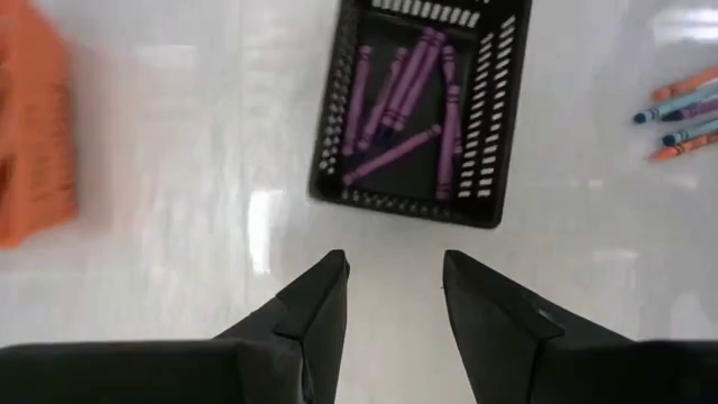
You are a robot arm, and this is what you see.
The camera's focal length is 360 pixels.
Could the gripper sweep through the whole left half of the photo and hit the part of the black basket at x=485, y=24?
No.

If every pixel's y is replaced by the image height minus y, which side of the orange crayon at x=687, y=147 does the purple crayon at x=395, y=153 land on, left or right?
Left.

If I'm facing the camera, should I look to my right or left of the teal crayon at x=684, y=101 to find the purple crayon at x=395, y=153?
Right.

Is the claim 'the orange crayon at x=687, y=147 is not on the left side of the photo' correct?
Yes.

